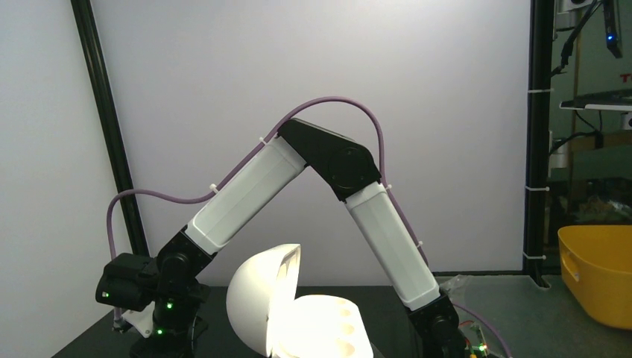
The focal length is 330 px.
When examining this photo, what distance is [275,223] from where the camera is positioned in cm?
83.1

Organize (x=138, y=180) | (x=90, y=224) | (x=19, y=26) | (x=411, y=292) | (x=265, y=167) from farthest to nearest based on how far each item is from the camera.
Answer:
1. (x=138, y=180)
2. (x=90, y=224)
3. (x=19, y=26)
4. (x=411, y=292)
5. (x=265, y=167)

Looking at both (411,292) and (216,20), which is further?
(216,20)

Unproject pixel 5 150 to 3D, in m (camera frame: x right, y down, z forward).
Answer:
(-0.594, -0.059, 0.609)

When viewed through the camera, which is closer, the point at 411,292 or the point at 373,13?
the point at 411,292

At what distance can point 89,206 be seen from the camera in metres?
0.78

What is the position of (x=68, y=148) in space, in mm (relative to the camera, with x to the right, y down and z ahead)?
(-575, -77, 738)

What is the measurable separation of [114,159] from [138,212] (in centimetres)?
16.1

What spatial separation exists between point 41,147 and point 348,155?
686 mm

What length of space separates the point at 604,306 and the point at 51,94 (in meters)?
1.16

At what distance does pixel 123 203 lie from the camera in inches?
34.67

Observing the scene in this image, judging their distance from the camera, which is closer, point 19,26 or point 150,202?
point 19,26

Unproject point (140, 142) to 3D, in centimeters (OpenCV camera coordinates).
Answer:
(-47.4, -10.5, 85.7)

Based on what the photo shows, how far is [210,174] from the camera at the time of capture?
0.84 metres

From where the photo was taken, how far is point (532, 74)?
25.79 inches

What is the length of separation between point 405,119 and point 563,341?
0.50 m

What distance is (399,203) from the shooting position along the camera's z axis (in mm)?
776

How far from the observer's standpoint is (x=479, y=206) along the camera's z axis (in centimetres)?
74.6

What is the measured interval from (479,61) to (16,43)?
942mm

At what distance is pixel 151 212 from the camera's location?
90.1 centimetres

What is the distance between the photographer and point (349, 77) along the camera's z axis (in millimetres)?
727

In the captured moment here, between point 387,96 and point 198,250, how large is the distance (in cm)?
51.8

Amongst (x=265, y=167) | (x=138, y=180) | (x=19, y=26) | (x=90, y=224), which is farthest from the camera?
(x=138, y=180)
